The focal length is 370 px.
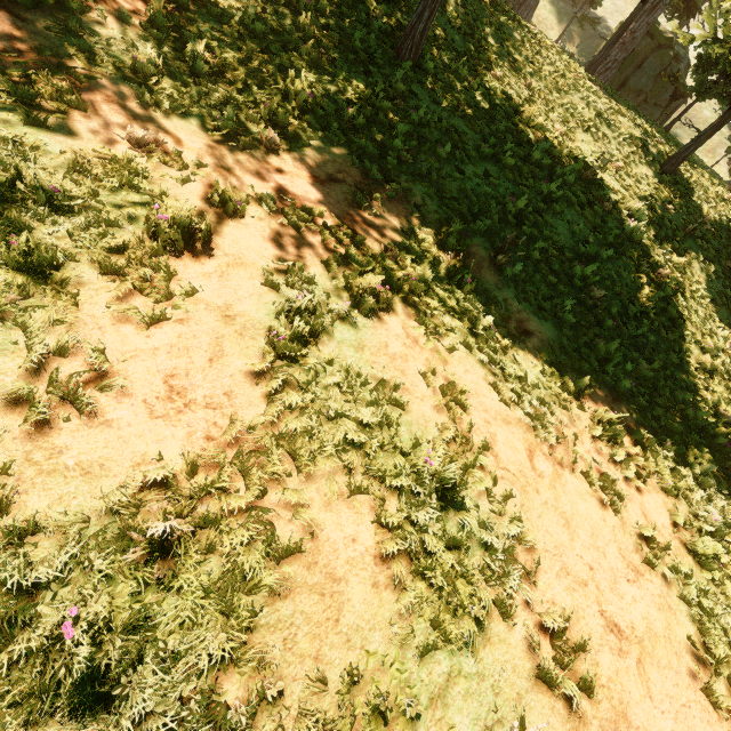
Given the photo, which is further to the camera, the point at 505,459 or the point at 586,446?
the point at 586,446

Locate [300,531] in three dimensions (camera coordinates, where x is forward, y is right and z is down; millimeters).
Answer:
(3150, -556, 1432)

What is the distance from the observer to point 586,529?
4.92 metres

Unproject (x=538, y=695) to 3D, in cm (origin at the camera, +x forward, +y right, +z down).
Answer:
(345, 163, 311)

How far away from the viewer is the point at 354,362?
455cm

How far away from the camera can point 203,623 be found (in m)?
2.66

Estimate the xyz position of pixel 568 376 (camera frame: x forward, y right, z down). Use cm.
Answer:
(664, 368, 20)

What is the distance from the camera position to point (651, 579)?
16.1ft

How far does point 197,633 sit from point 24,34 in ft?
26.8

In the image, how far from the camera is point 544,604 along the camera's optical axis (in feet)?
13.1

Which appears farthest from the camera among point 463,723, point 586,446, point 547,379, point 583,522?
point 547,379

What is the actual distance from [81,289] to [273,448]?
2.47 m

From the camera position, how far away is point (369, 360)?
15.4 feet

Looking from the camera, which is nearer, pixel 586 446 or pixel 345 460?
pixel 345 460

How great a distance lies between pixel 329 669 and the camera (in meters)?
2.84

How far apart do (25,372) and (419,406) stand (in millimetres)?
3881

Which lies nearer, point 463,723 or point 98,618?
point 98,618

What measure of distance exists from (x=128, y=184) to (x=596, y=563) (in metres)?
7.62

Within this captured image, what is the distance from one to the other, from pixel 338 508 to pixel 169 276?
3099 mm

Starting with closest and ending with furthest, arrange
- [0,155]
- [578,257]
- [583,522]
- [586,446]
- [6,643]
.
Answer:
[6,643]
[0,155]
[583,522]
[586,446]
[578,257]

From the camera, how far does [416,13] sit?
9148 millimetres

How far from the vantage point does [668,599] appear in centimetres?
486

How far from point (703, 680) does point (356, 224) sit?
787 cm
